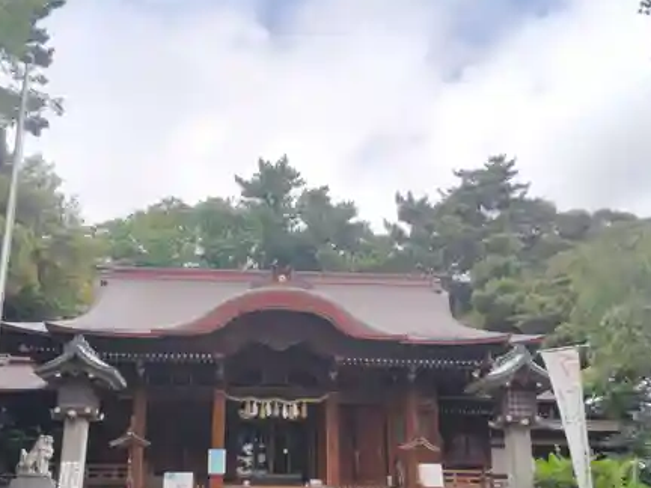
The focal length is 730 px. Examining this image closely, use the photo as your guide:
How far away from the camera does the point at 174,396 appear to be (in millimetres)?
16760

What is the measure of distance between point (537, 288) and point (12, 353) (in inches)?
776

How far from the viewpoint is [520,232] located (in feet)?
131

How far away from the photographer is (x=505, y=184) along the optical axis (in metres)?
42.9

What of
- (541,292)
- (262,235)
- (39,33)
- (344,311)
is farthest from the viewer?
(262,235)

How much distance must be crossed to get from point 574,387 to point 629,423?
10.7m

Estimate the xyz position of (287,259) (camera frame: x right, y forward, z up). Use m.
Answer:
(-2.25, 42.30, -0.94)

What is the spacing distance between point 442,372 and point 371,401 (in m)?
1.79

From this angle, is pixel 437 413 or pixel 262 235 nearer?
pixel 437 413

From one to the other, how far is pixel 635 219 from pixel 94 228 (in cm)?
2573

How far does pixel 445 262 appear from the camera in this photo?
4120cm

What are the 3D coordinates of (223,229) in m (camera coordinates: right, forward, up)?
(-6.13, 43.70, 0.84)

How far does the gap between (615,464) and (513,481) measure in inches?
61.1

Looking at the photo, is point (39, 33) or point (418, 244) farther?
point (418, 244)

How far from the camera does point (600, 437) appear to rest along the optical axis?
62.8ft

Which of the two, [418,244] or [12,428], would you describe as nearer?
[12,428]

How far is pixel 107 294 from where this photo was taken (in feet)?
66.6

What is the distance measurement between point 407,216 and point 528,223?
282 inches

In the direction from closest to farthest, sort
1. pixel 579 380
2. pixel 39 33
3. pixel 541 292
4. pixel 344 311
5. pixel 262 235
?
pixel 579 380 → pixel 39 33 → pixel 344 311 → pixel 541 292 → pixel 262 235

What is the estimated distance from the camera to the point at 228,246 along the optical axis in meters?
42.4

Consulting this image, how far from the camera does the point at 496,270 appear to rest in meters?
34.5

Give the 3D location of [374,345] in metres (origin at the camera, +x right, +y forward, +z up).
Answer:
(1.11, 16.77, -2.34)

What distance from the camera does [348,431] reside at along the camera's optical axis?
57.4 feet
